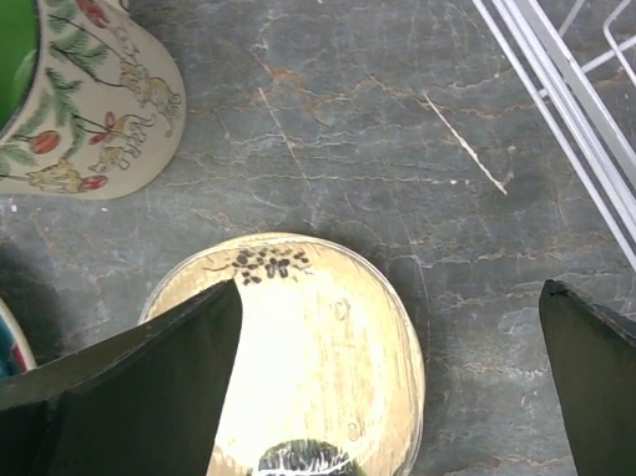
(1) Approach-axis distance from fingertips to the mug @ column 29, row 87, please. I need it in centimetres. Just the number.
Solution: 7.6
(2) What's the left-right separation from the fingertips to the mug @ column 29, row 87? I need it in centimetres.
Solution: 12.7 left
